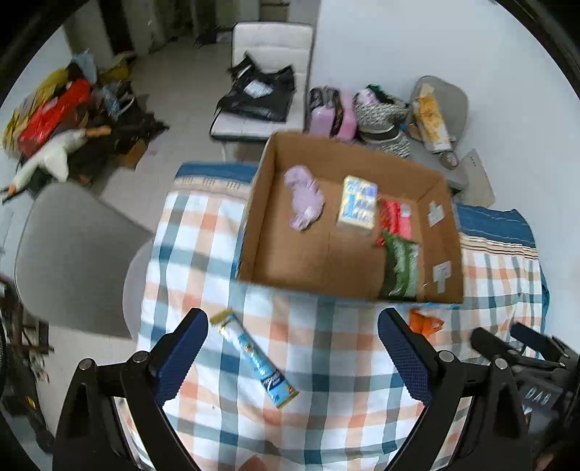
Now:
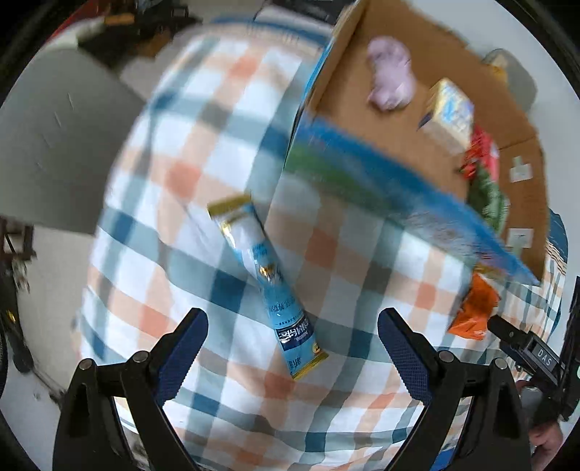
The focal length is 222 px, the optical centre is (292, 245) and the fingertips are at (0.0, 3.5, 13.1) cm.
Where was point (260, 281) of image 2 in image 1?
[246, 355]
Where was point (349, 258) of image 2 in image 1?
[298, 332]
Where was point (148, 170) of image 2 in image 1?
[168, 300]
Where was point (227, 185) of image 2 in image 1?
[217, 304]
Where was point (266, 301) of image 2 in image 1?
[251, 365]
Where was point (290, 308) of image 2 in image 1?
[265, 366]
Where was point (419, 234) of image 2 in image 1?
[347, 305]
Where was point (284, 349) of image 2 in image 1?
[267, 391]
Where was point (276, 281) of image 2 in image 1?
[254, 353]
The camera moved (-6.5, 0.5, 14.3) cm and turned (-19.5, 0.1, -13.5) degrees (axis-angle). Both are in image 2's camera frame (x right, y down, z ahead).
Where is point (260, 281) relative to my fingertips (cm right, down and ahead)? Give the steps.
Same point in image 1: (246, 355)
Lens distortion: too large to triangulate
Estimated depth ≈ 17.6 cm
Right of the camera = (x - centre x) * depth / focal length = (260 - 292) * 17.6 / 222 = -2.5 cm
Down from the camera = (y - centre y) * depth / focal length = (281 - 245) * 17.6 / 222 = 2.9 cm
From the fingertips = (right, down, depth) - fingertips = (-2.5, 2.9, 17.6) - (0.0, 3.5, 13.1) = (-2.5, -0.6, 4.5) cm
Is that point where the fingertips would close? no
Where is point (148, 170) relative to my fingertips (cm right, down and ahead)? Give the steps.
Same point in image 1: (168, 300)
Lens distortion: too large to triangulate
Estimated depth ≈ 17.5 cm
Right of the camera ≈ -14.1 cm
Down from the camera ≈ -7.4 cm
From the fingertips = (right, down, depth) - fingertips = (-14.1, -7.4, 17.5) - (0.0, 3.5, 13.1) = (-14.1, -10.9, 4.4) cm
Is that point where the fingertips would close? no
